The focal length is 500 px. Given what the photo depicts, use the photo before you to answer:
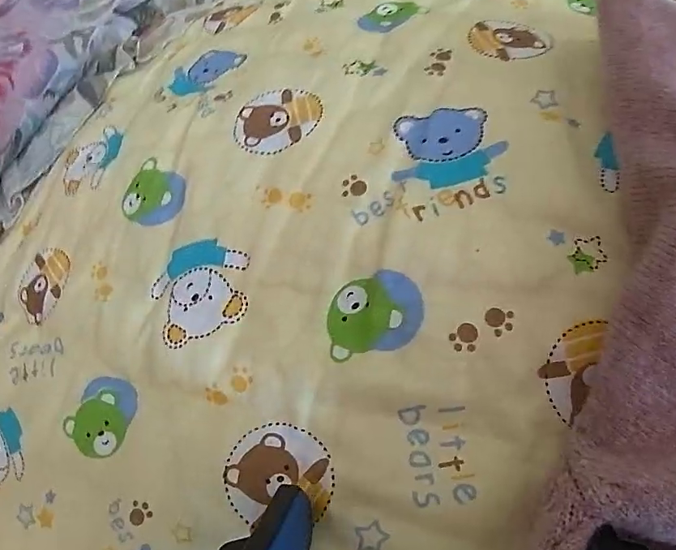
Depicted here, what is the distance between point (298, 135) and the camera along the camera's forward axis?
16.7 cm

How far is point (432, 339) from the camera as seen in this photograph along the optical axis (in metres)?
0.125

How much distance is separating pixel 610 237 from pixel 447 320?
53 mm

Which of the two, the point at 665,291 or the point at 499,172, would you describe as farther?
the point at 499,172

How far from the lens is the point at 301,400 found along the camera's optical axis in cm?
12.6

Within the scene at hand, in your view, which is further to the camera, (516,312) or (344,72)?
(344,72)

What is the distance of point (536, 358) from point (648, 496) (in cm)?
4.8

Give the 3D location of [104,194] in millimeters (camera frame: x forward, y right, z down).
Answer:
(181, -93, -35)

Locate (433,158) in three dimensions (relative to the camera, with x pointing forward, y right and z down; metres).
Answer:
(0.149, 0.028, -0.036)

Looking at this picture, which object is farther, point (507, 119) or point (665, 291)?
point (507, 119)

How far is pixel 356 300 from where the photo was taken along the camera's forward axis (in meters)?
0.135

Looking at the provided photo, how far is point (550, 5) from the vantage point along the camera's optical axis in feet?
0.572

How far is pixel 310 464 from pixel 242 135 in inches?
4.55

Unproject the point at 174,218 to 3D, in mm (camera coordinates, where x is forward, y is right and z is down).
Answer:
(165, -57, -21)

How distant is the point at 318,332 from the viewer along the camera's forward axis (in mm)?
134

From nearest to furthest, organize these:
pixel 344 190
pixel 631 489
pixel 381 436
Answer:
pixel 631 489 < pixel 381 436 < pixel 344 190

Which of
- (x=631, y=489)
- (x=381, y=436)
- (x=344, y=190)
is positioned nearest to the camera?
(x=631, y=489)

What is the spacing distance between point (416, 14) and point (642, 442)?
0.178 m

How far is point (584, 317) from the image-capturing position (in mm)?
117

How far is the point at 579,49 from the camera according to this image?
159 mm

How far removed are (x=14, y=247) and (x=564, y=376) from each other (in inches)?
8.63

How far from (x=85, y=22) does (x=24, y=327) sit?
164 mm

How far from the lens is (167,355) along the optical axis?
14.3 centimetres
